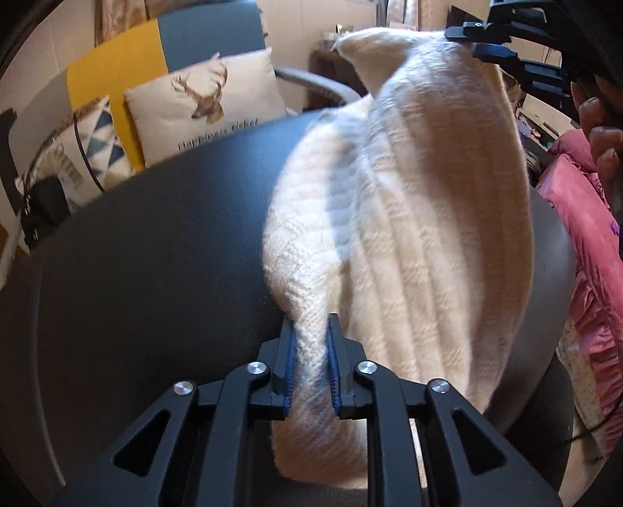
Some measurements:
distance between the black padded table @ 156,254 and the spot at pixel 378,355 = 9.6 inches.
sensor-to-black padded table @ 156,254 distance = 9.1 inches.
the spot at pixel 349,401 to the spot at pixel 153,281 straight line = 8.9 inches.
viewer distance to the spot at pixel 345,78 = 38.0 inches.
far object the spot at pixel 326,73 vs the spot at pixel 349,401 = The spot at pixel 326,73.
